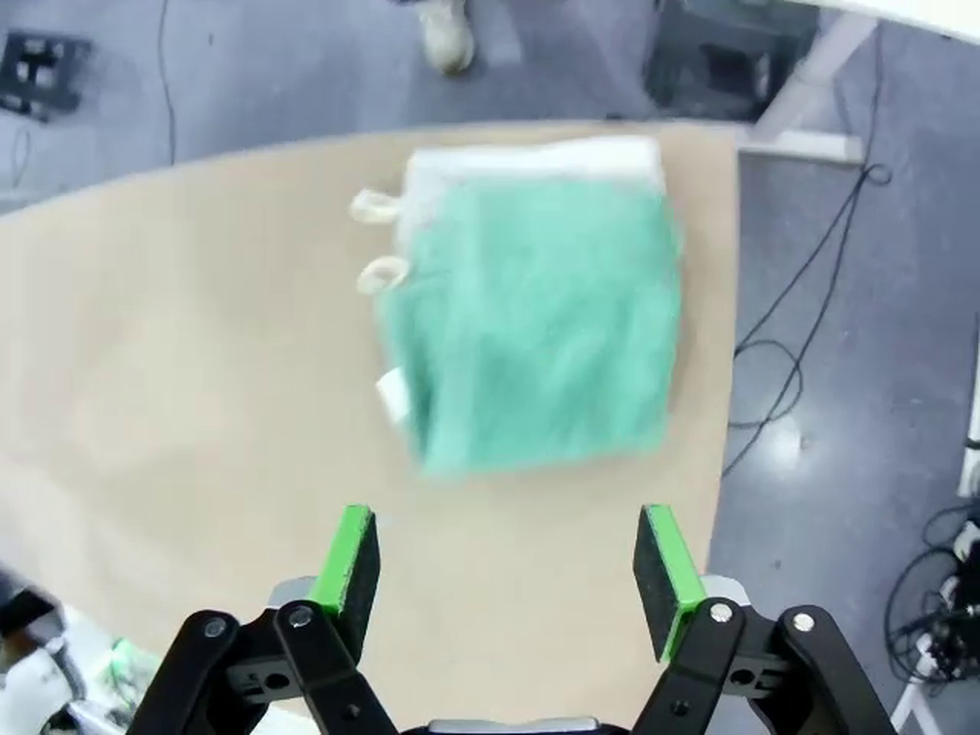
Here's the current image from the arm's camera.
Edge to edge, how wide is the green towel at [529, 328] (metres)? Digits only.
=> 0.183
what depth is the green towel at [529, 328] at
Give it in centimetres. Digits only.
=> 32.2
